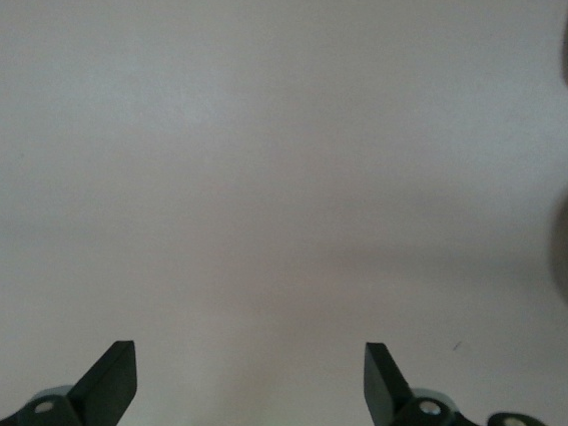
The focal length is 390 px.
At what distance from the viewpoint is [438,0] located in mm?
537

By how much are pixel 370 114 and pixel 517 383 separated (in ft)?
1.65

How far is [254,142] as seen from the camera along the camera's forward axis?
0.58 m

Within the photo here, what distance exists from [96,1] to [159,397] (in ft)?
2.08

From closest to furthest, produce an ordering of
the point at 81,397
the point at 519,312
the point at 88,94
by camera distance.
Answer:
the point at 81,397, the point at 88,94, the point at 519,312

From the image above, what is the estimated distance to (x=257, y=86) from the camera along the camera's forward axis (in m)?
0.56

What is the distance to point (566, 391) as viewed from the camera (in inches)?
25.18

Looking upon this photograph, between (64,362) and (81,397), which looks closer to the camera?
(81,397)

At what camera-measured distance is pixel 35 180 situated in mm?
598

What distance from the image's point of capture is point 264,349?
64.0cm

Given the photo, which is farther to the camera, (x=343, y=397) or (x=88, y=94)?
(x=343, y=397)

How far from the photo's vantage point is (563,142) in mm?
568

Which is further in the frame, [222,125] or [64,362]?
[64,362]

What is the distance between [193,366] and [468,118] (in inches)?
22.93

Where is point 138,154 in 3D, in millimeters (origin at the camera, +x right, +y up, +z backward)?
(-221, 88, -586)

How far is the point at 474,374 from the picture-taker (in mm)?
638

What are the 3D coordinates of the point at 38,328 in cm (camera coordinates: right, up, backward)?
(-41.9, -19.7, -64.4)

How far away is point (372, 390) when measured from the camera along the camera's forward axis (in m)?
0.14

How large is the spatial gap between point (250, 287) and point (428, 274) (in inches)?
11.01

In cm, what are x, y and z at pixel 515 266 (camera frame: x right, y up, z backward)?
(35.8, -8.2, -60.3)

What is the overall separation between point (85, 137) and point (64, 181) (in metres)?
0.08

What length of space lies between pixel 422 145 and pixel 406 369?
363mm

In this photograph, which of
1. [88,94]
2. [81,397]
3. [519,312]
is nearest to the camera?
[81,397]
